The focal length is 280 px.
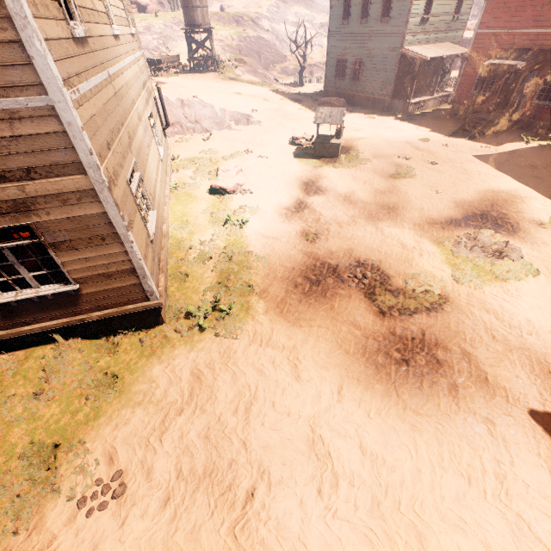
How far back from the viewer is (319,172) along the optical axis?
559 inches

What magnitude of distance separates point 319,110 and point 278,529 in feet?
54.8

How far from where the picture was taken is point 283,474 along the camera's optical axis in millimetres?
4691

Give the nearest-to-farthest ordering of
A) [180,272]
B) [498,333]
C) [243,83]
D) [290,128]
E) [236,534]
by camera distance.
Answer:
[236,534]
[498,333]
[180,272]
[290,128]
[243,83]

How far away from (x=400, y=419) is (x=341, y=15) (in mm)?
30702

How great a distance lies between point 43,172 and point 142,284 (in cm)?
260

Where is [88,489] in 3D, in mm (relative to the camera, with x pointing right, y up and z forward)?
(-3138, -3586, 4617)

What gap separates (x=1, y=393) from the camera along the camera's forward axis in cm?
555

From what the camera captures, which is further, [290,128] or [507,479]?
[290,128]

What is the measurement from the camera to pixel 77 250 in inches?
204

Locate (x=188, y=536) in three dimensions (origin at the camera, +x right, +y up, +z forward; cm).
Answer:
(-131, -395, 416)

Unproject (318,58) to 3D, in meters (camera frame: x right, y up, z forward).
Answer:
(7.20, 35.98, 45.59)

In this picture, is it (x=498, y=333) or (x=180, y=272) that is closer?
(x=498, y=333)

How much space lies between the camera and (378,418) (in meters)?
5.31

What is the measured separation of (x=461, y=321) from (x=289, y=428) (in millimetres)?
5060

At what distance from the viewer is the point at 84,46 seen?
4961mm

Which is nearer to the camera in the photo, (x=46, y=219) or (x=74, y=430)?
(x=46, y=219)

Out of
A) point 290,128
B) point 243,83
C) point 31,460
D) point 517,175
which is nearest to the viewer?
point 31,460

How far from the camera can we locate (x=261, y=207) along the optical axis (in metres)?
11.7

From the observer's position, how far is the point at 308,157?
51.8 ft

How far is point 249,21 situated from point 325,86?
29.0 m

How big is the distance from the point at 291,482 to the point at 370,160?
591 inches

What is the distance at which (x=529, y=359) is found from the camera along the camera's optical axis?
613cm
